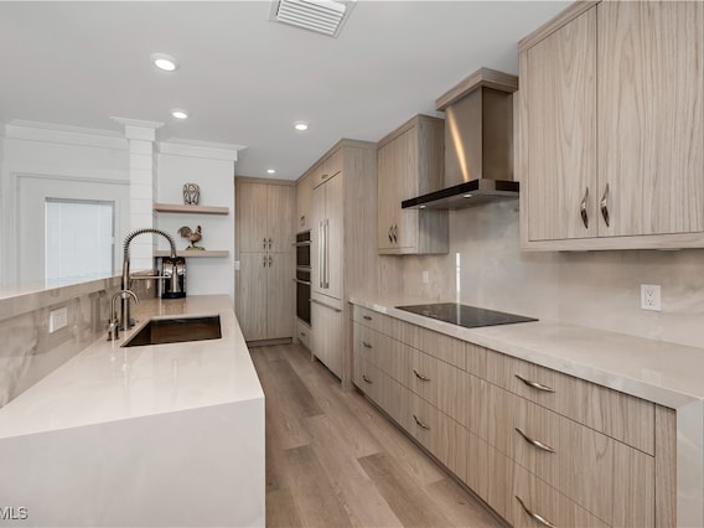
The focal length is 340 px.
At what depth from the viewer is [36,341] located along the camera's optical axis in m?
1.01

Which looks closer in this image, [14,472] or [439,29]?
[14,472]

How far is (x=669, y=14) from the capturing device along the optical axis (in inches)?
47.9

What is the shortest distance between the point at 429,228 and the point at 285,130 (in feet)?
4.92

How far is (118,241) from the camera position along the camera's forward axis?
10.6 feet

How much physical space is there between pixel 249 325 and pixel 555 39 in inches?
164

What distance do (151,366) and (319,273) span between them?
2616 mm

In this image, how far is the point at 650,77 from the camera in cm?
128

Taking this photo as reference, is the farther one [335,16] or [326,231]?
[326,231]

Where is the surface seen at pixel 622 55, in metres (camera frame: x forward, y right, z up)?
(1.36, 1.04, 0.81)

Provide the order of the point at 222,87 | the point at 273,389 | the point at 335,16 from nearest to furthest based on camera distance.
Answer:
the point at 335,16
the point at 222,87
the point at 273,389

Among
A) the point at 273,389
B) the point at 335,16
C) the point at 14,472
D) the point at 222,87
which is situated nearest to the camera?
the point at 14,472

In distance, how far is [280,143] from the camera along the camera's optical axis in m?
3.25

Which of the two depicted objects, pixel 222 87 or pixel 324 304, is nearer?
pixel 222 87

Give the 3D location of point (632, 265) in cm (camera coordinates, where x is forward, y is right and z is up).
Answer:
(163, 130, -1)

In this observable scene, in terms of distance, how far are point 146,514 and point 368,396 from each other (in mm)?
2165

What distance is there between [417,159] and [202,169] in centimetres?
211

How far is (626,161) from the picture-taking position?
1356mm

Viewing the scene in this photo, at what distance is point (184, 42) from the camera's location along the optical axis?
1.71 m

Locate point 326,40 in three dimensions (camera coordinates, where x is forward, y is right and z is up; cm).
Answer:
(171, -13, 113)

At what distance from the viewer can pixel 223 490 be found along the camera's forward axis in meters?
0.90

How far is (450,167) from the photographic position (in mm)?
2325

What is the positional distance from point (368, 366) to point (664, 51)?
2.46m
